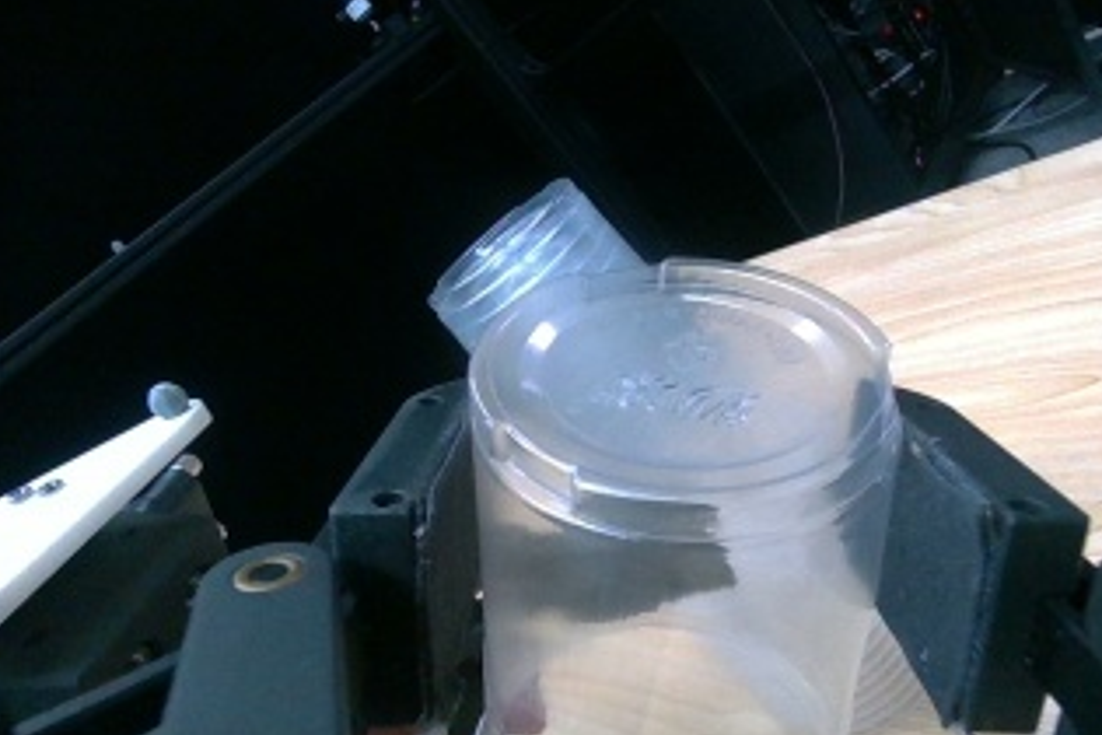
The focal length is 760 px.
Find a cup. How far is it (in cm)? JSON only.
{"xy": [683, 414], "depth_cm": 8.1}
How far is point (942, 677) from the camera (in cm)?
8.1
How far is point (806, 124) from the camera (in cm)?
150.6
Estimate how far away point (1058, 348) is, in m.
0.305
